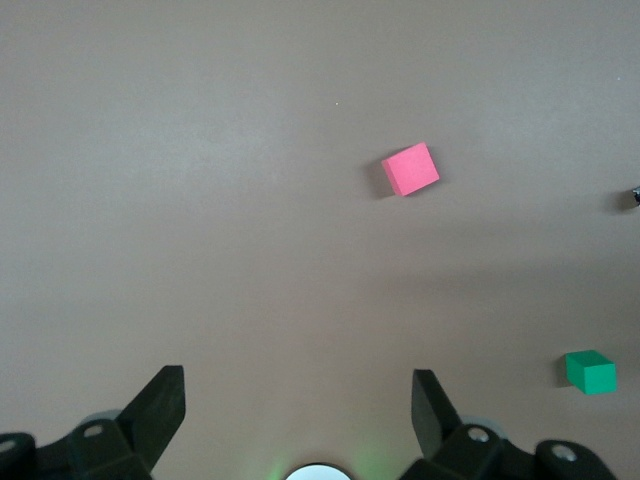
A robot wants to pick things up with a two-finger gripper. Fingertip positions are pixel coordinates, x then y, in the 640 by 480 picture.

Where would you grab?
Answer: [[398, 146], [419, 192]]

